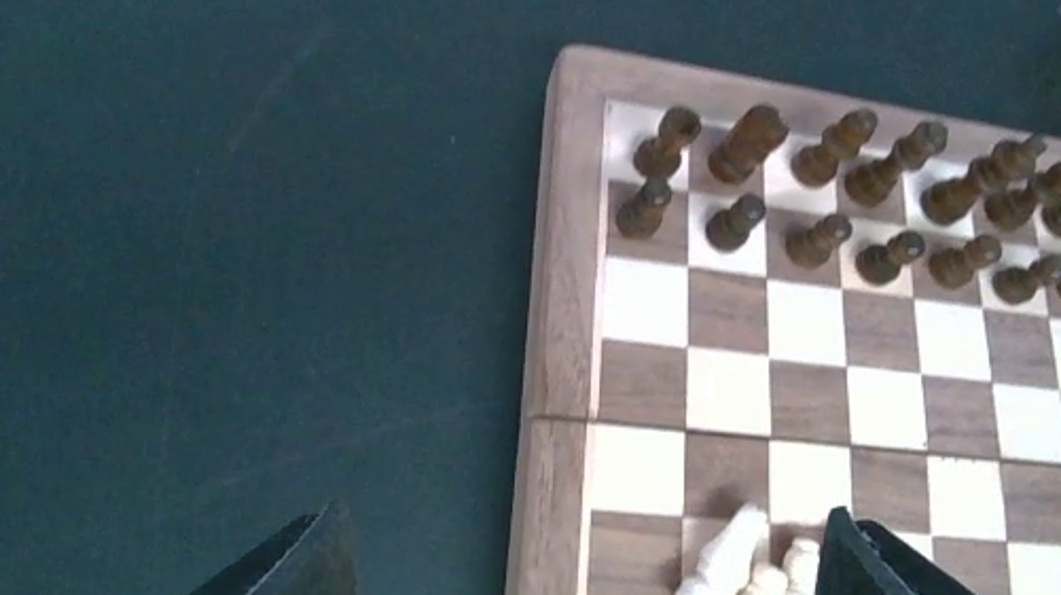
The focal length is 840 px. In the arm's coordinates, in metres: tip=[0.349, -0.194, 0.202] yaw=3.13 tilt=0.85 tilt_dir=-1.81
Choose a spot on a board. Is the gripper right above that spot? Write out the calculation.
Board: pixel (1045, 445)
Spot straight below the gripper: (446, 587)
Gap right in the picture ~ 0.217 m
Gap up in the picture ~ 0.053 m
Picture right, in the arm's axes = (cos(yaw), sin(yaw)) = (cos(3.13), sin(3.13)) = (-1.000, 0.012)
Picture up, in the arm's axes = (-sin(yaw), cos(yaw)) = (-0.012, -1.000)
Move = gap right * picture right + gap up * picture up = 0.217 * (-1.000, 0.012) + 0.053 * (-0.012, -1.000) = (-0.218, -0.050) m
Target = tip + move = (0.349, -0.194) + (-0.218, -0.050) = (0.131, -0.244) m
Length of the move = sqrt((-0.218)**2 + (-0.050)**2) = 0.224 m
Lined up (within 0.02 m)? 0.224 >= 0.02, so no
